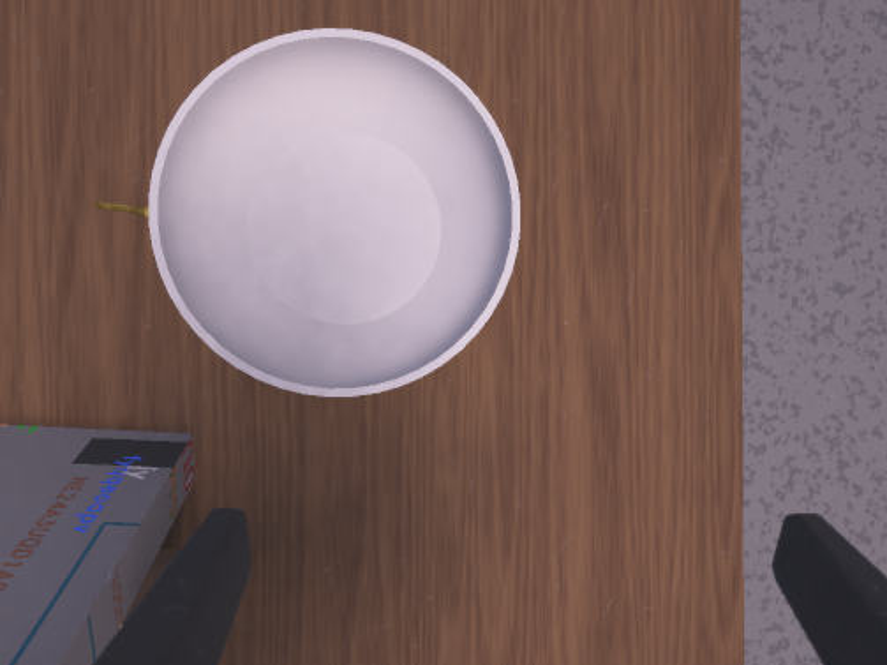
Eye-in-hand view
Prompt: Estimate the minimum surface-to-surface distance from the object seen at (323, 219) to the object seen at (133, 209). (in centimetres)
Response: 2.1

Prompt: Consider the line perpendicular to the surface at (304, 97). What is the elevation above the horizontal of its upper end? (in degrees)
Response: 49

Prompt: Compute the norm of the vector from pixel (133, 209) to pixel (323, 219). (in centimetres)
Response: 7.6

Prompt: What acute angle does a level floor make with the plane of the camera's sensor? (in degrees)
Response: 5

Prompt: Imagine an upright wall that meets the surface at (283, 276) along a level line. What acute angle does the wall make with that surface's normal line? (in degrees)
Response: 0

